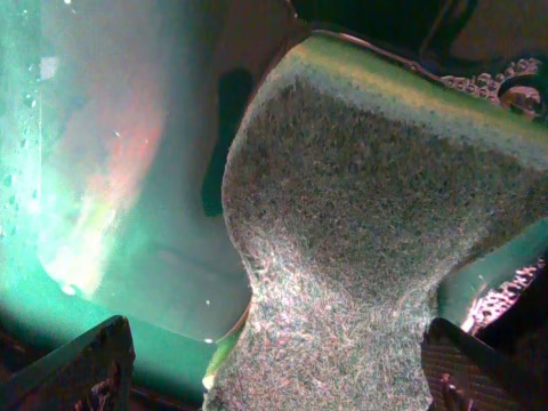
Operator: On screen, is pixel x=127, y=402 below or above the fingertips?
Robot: below
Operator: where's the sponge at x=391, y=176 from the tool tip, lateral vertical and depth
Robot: 2.1 cm to the right, 4.8 cm up and 1.0 cm back
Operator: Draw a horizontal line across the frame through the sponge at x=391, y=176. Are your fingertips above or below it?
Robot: below
